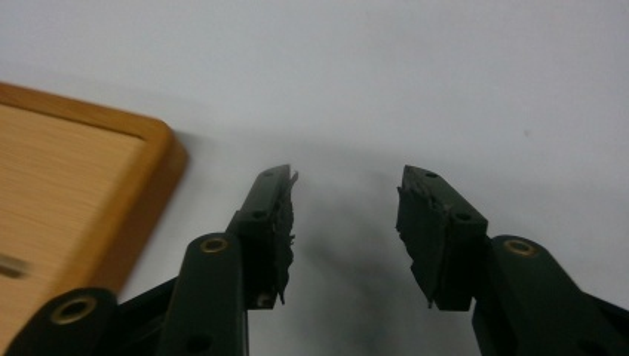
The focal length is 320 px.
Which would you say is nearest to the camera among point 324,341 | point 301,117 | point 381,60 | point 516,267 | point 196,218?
point 516,267

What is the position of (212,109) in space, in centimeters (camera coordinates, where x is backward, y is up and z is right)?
(-16.2, 3.4, -5.1)

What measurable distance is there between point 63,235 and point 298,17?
16.5 cm

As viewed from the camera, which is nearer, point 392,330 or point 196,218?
point 392,330

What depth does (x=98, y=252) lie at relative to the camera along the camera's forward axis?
0.12 meters

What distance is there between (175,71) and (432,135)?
139 mm

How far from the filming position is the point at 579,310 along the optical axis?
5.3 centimetres

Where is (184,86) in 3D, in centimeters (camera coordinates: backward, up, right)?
(-17.1, 4.8, -6.9)

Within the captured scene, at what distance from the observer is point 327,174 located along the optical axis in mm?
136

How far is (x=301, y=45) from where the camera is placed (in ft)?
0.58

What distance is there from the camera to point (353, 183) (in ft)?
0.44

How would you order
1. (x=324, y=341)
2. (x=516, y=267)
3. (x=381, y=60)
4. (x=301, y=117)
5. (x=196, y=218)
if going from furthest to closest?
(x=381, y=60) > (x=301, y=117) > (x=196, y=218) > (x=324, y=341) > (x=516, y=267)

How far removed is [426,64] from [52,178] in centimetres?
18.8

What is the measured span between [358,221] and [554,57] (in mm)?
140

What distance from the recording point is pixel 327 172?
0.14 meters

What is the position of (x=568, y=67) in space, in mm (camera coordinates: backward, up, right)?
(-163, 56, 130)

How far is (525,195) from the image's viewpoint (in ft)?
0.42

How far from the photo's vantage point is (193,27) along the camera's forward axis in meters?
0.19

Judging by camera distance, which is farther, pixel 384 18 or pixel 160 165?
pixel 384 18

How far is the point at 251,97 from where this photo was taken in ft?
0.54

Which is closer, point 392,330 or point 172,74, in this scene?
point 392,330

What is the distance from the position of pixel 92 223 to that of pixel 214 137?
0.06 meters

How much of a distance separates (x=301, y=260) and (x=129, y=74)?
0.467 feet
